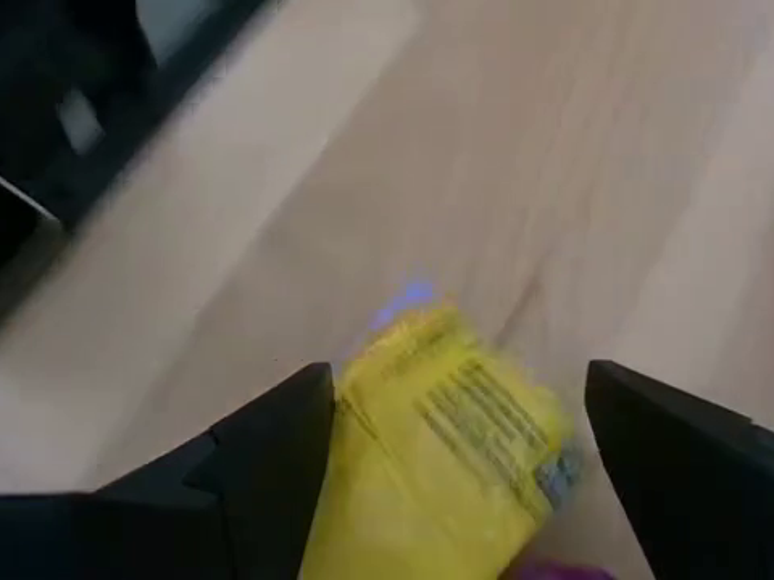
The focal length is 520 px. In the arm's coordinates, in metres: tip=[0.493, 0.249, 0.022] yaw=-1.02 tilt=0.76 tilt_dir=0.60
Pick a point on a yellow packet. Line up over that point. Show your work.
Yellow packet: at (455, 459)
Where the gripper would land: (457, 381)
Error right in the picture ≈ -0.001 m
Error up in the picture ≈ -0.016 m
Picture right, in the arm's axes = (cos(yaw), sin(yaw)) = (cos(-1.02), sin(-1.02)) = (0.523, -0.852)
Picture up, in the arm's axes = (-sin(yaw), cos(yaw)) = (0.852, 0.523)
Move = error right × picture right + error up × picture up = -0.001 × (0.523, -0.852) + (-0.016) × (0.852, 0.523) = (-0.014, -0.008) m
Goal = tip + move = (0.493, 0.249) + (-0.014, -0.008) = (0.479, 0.241) m
Distance to move = √((-0.014)² + (-0.008)²) = 0.016 m
Lined up to begin with (within 0.02 m)? 0.016 < 0.02, so yes
